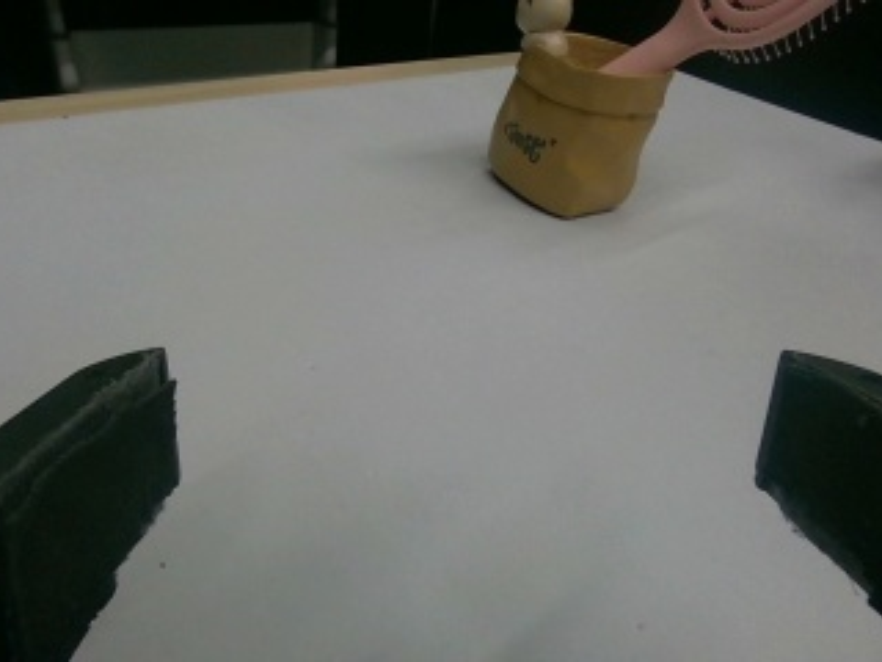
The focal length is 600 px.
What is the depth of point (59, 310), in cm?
21.5
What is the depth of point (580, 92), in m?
0.284
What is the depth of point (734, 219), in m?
0.361
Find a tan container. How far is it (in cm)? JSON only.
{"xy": [577, 114], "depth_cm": 29.0}
